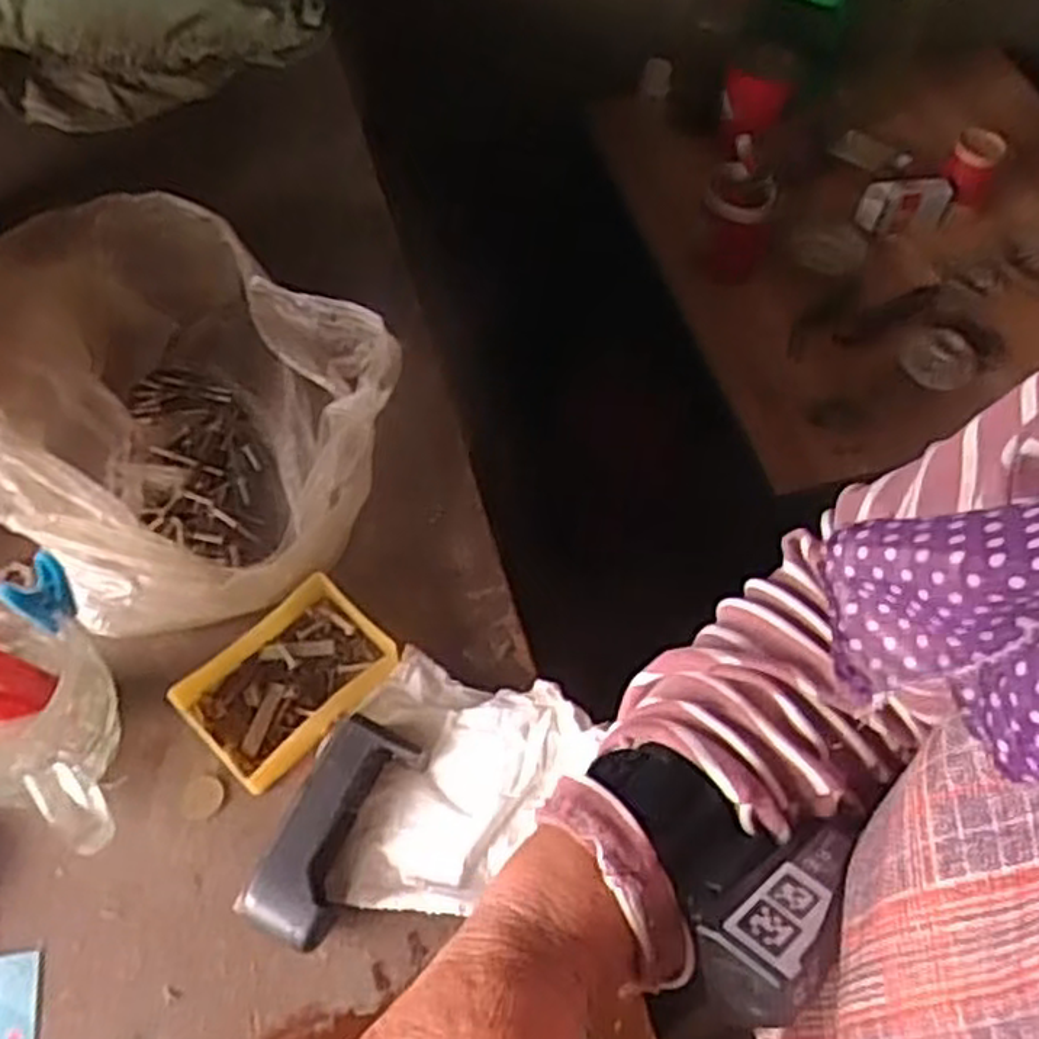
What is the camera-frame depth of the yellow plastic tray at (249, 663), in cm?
47.7
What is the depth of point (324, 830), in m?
0.415
